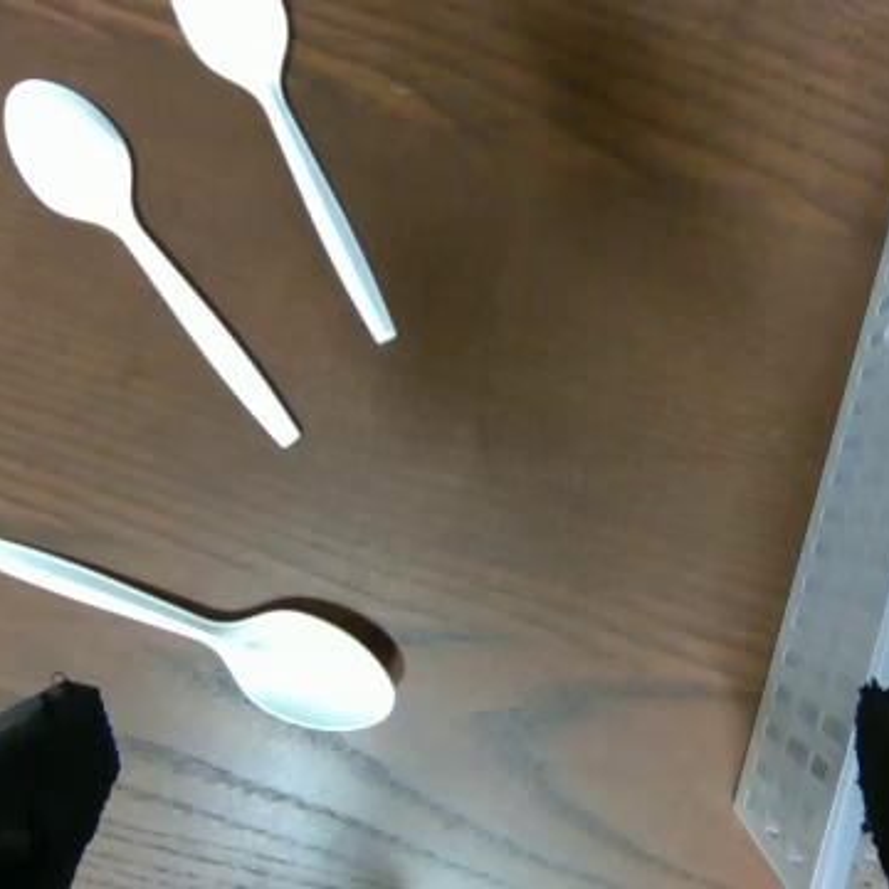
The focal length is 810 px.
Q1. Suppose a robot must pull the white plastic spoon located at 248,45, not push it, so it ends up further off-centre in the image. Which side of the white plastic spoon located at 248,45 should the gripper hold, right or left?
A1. left

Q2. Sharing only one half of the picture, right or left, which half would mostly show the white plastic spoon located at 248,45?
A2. left

